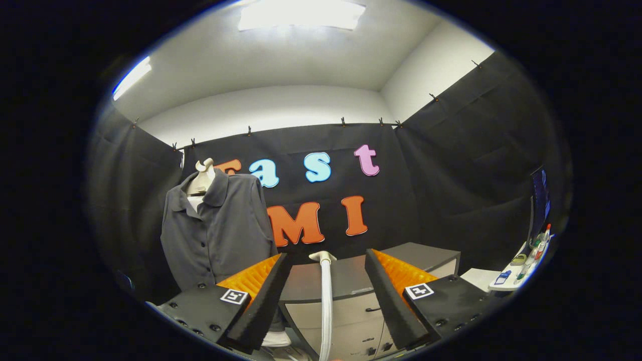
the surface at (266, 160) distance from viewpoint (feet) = 3.9
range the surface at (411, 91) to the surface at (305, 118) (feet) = 5.1
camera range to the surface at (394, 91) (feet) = 6.5
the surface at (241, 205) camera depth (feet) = 1.5
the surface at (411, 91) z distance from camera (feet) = 5.5
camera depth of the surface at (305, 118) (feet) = 6.3
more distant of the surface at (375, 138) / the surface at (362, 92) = surface at (362, 92)
